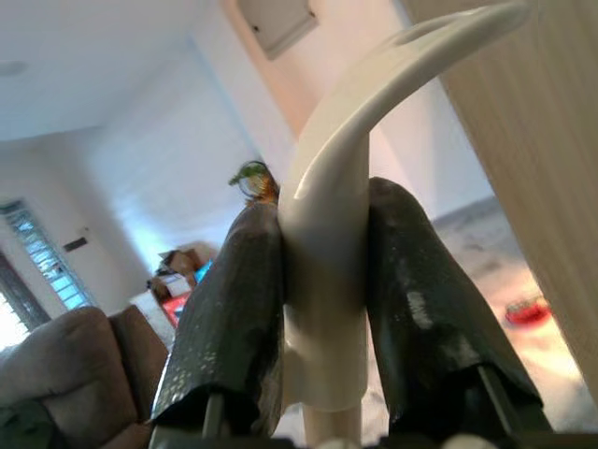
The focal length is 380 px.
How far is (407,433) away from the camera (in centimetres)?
10.3

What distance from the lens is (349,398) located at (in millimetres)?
100

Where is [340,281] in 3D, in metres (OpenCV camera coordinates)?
(0.009, 0.013, 0.082)

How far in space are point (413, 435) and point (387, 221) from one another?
0.237 feet

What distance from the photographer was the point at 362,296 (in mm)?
86

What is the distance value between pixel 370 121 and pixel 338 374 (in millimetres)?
65

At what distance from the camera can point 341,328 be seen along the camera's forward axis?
89mm

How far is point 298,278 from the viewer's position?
8.2 centimetres

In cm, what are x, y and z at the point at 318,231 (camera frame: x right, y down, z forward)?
(0.3, 0.3, 7.6)

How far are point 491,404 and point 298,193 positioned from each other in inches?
2.59

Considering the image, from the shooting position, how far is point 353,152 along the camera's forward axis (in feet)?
0.22

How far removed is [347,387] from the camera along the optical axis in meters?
0.10

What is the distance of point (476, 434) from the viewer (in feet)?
0.29

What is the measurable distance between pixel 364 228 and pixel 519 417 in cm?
5.7

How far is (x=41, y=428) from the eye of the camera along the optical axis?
0.93m

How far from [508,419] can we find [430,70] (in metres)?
0.08

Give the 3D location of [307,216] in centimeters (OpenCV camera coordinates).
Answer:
(0.1, 0.0, 7.5)
